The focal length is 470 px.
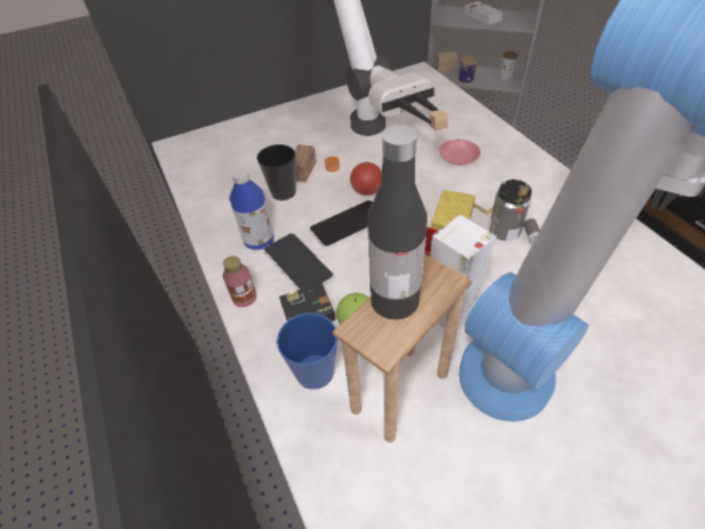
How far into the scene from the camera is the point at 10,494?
154.3cm

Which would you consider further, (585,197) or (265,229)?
(265,229)

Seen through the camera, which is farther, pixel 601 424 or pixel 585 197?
pixel 601 424

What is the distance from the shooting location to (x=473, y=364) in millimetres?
725

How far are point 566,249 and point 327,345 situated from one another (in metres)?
0.391

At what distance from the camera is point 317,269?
90.7cm

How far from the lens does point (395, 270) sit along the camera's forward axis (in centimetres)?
48.9

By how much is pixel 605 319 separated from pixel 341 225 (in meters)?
0.524

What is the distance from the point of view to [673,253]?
89.9 cm

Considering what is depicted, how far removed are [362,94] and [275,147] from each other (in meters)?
0.256

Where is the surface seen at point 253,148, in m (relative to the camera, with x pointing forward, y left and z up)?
(1.196, 0.250, 0.289)

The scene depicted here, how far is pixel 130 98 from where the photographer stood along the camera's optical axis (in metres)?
1.141

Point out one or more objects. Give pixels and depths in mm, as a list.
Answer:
- jar (510, 209): 874 mm
- box (307, 302): 831 mm
- sponge (451, 207): 963 mm
- block (305, 162): 1072 mm

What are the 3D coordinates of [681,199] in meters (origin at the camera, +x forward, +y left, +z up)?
(2.028, -1.420, 0.279)

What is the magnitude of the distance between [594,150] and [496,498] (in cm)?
46.0

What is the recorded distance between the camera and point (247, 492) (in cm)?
150.8

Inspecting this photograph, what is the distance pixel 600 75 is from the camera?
45.5cm

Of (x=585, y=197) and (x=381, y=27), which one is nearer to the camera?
(x=585, y=197)
